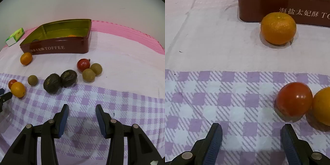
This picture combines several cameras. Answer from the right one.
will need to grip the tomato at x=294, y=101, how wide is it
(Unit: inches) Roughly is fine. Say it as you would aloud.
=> One inch.
